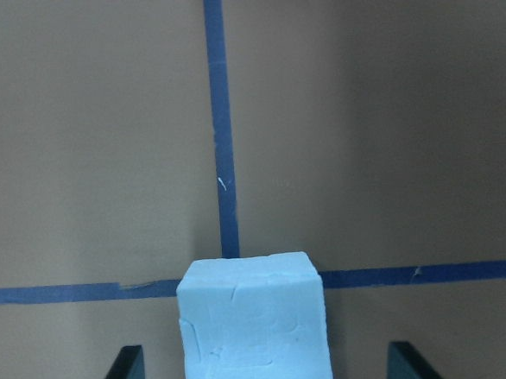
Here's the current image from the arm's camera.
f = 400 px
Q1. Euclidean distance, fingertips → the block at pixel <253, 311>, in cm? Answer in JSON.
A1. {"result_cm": 1.6}

